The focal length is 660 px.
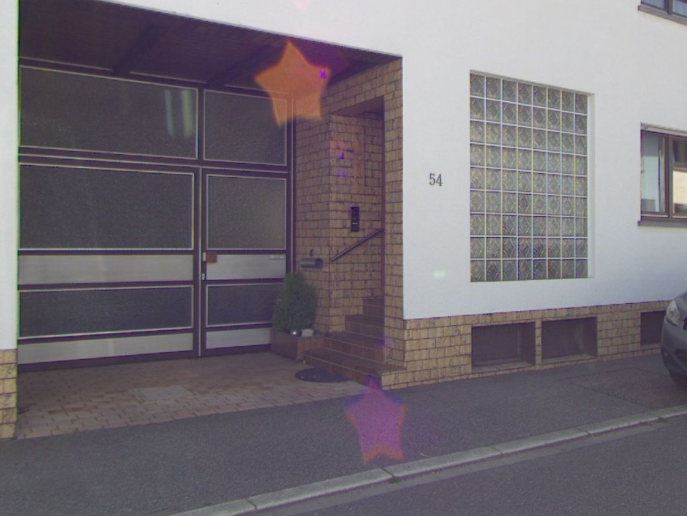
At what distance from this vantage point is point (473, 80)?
24.6 feet

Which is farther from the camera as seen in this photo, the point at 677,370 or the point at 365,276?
the point at 365,276

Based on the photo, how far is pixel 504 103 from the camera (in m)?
7.82

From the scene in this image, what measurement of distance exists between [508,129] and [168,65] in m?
4.06

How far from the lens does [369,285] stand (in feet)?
27.9

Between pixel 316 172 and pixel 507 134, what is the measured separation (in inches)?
93.1

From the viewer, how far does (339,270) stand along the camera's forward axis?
8.25 meters

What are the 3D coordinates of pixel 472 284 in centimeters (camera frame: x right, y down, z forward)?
(143, 28, 734)

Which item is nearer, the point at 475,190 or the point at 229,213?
the point at 475,190

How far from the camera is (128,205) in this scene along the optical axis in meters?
7.82

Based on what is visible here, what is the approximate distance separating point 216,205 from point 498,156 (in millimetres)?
3554

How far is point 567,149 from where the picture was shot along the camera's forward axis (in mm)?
8250

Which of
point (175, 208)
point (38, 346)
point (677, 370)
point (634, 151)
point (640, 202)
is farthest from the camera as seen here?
point (640, 202)

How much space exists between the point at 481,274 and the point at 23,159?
518cm

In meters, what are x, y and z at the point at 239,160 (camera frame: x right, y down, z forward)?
(-1.34, -1.20, 8.51)

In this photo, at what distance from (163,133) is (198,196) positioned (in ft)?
2.76

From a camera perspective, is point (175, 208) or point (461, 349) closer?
point (461, 349)

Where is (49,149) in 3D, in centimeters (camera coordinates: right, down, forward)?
(-326, -116, 740)

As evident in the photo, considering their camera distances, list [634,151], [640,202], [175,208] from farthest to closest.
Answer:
[640,202], [634,151], [175,208]

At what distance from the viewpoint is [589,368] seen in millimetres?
7712

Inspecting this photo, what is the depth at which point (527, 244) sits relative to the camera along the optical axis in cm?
797

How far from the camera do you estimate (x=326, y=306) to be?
26.9 ft

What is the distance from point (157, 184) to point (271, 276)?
73.4 inches
